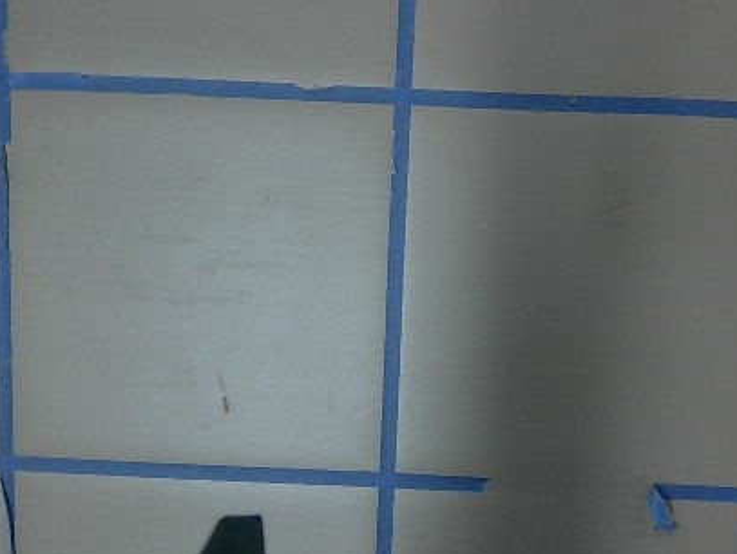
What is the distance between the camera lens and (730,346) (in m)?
0.50

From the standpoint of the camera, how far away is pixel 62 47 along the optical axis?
51.1cm

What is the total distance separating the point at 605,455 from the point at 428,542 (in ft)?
0.41

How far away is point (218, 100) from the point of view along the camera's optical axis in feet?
1.66

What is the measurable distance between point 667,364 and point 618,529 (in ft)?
0.36

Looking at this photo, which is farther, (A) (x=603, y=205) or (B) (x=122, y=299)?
(B) (x=122, y=299)

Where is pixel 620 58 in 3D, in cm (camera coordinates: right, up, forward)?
(14.8, 12.8, 47.7)

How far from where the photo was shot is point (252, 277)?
0.52 metres

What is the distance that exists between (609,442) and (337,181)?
23.3cm

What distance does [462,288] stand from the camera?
510 millimetres

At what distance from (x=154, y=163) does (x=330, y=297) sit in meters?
0.13

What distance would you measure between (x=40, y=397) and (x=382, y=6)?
1.052ft

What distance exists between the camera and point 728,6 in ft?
1.53

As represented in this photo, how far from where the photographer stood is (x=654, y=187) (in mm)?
488

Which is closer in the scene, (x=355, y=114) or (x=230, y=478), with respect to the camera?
(x=355, y=114)

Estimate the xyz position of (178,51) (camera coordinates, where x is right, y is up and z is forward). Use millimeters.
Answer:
(-112, 134, 504)

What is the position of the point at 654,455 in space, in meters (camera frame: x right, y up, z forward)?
(0.178, -0.111, 0.515)

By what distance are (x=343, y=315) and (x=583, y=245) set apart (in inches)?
6.02

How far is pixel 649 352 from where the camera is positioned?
19.85 inches

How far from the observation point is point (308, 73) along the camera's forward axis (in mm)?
498

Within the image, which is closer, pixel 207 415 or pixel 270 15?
pixel 270 15
